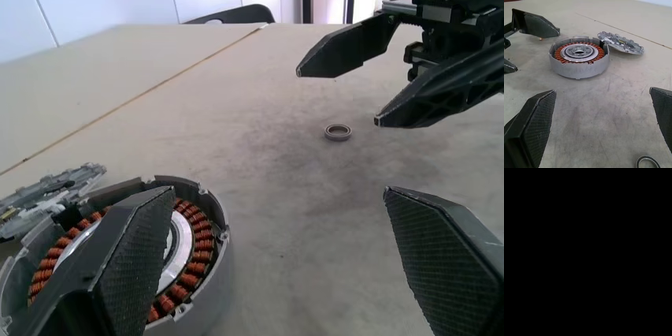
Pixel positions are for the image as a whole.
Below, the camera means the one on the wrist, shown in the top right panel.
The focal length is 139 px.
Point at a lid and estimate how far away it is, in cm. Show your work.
Location: (620, 40)
Opposite edges: (598, 33), (643, 52)
Apparent span = sqrt((643 - 598)^2 + (52 - 33)^2) = 49 px
True span ≈ 8.7 cm
Distance = focal length * true span / apparent span = 139 * 8.7 / 49 = 24.7 cm
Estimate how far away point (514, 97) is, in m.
0.156
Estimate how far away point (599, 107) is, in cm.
15.3
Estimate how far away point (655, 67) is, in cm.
21.0
